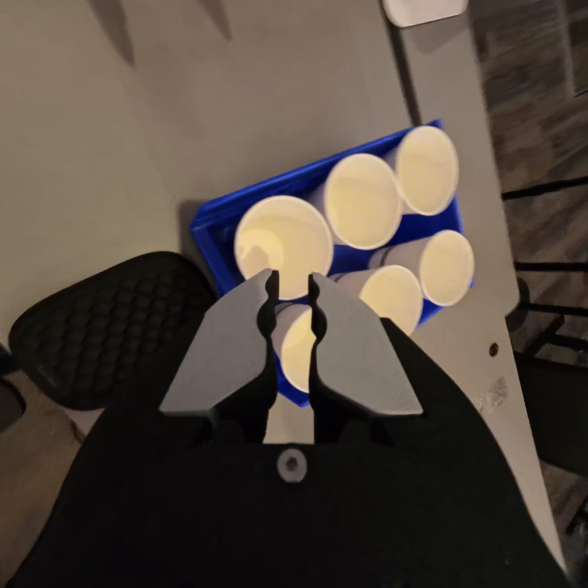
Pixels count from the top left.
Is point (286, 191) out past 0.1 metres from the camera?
Yes
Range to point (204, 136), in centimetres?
28.0
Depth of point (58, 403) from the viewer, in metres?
0.244
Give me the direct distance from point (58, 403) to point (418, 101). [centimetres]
60.8
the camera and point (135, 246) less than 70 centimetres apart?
Yes
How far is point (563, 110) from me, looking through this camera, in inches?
69.4
